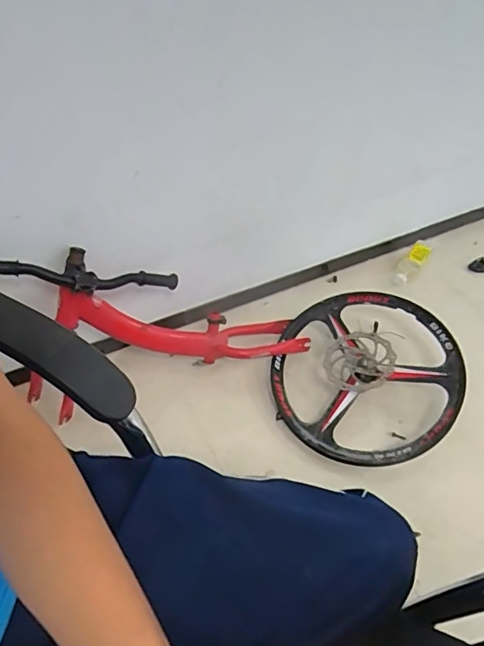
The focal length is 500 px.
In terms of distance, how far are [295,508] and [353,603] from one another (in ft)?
0.296

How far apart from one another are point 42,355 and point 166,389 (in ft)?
2.552

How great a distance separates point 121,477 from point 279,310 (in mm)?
990

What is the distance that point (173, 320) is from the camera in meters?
1.316

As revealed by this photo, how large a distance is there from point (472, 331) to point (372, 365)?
37.0 cm

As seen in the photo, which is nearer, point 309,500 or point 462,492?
point 309,500

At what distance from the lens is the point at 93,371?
425mm

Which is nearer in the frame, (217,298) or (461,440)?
(461,440)

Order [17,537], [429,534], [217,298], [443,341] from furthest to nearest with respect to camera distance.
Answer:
[217,298] → [443,341] → [429,534] → [17,537]

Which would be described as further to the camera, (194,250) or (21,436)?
(194,250)

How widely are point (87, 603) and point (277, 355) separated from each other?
886 mm

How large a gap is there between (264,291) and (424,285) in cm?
44.3

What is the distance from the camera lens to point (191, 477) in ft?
1.488

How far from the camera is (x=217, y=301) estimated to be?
1310mm

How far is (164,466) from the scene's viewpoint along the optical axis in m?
0.462

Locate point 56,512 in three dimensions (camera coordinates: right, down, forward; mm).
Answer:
(-114, 116, 307)

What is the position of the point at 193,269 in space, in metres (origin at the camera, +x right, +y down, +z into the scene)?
(-0.106, -0.117, 1.101)

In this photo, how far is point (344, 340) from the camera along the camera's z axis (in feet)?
3.771

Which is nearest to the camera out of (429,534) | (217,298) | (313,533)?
(313,533)

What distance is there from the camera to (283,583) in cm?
42.6

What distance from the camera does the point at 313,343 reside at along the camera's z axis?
129.5 cm

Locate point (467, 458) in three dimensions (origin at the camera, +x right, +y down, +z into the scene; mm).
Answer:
(491, 293, 1087)

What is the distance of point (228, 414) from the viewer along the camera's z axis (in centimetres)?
114.9
